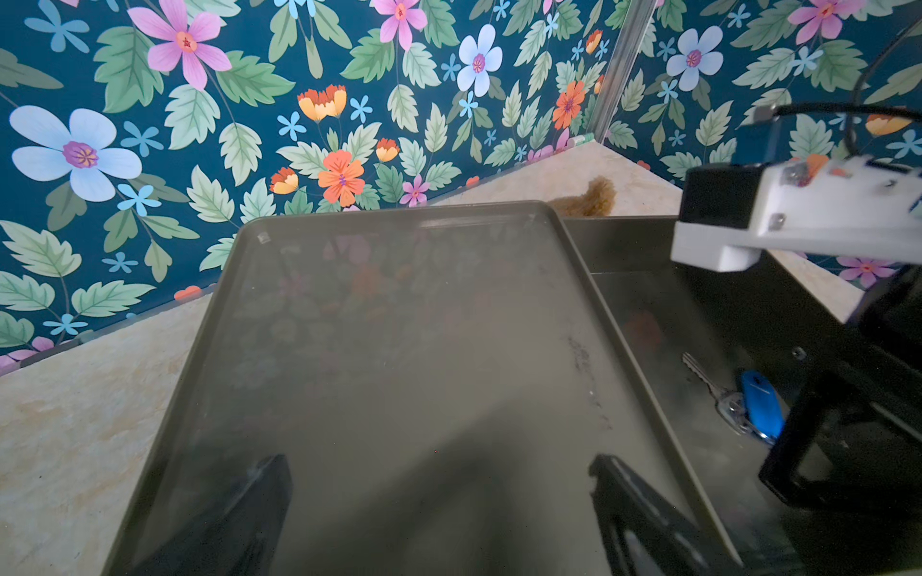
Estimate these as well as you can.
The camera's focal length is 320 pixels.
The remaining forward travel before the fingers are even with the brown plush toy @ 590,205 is 10.4 inches.
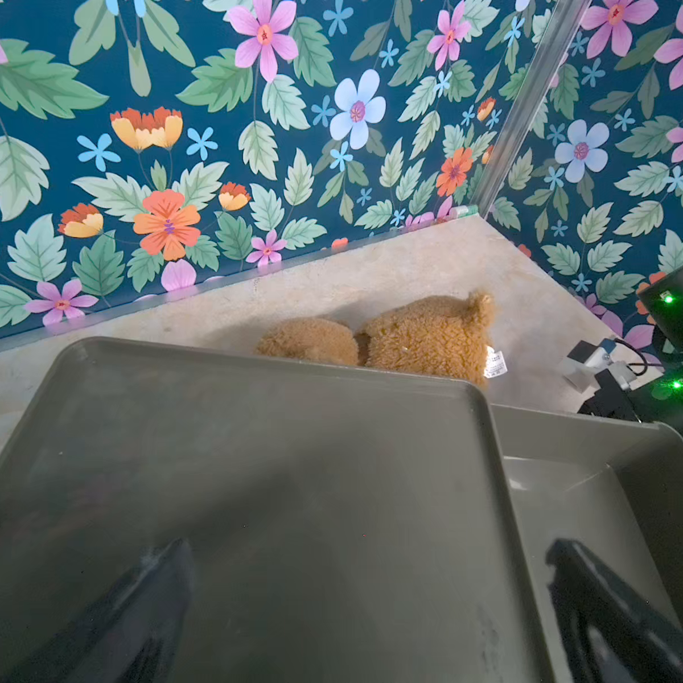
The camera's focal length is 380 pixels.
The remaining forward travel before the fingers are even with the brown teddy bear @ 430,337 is 9.8 inches.
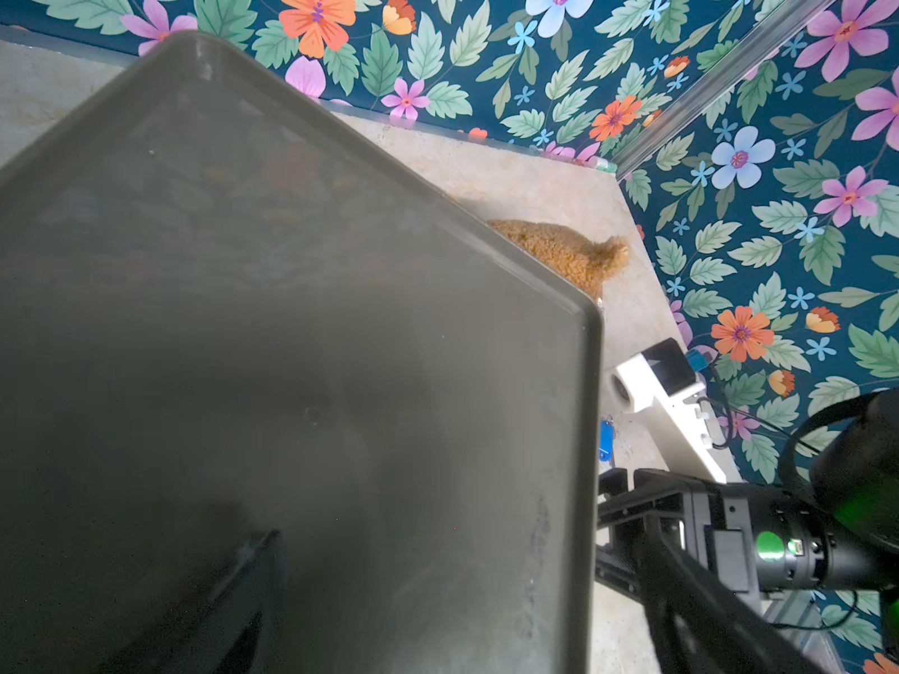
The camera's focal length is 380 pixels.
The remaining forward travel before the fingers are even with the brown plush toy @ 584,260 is 10.2 inches.
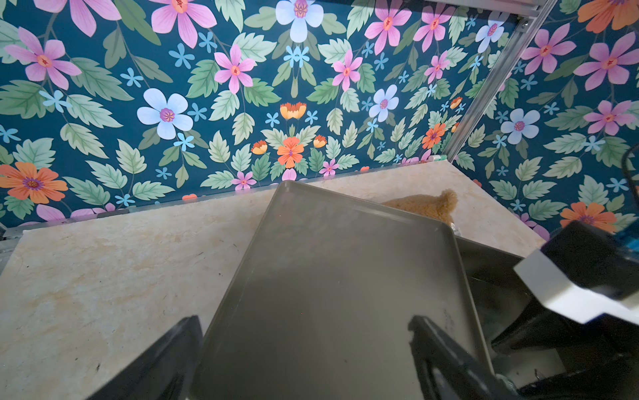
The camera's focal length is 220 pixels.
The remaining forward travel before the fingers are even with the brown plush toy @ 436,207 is 10.8 inches.
